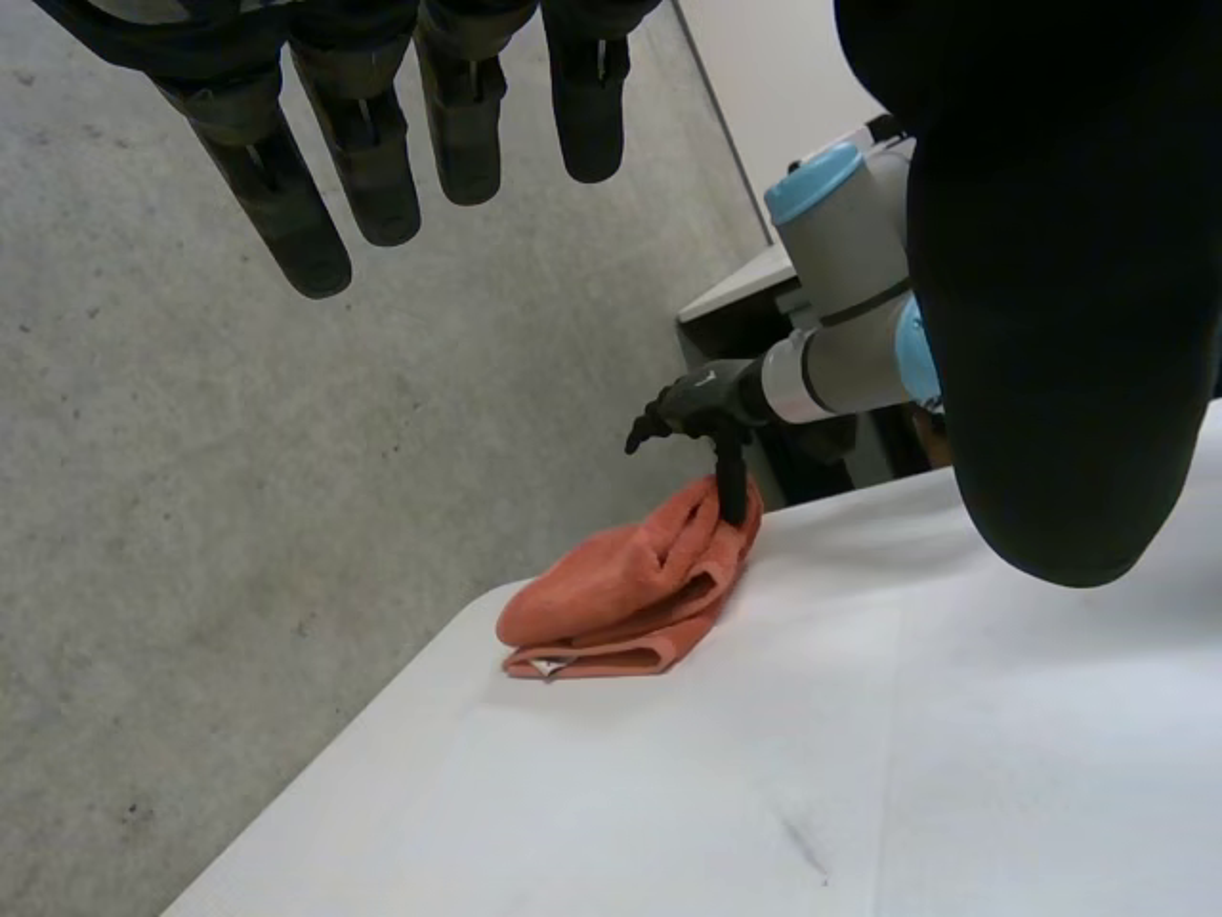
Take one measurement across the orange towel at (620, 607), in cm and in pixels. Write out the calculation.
Actual size: about 24.8 cm
Edge pixels: (505, 670), (755, 535)
Size in the image = sqrt((755 - 505)^2 + (670 - 535)^2) = 284 px
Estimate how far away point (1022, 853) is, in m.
0.302
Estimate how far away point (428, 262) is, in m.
1.050
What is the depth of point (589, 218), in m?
1.509
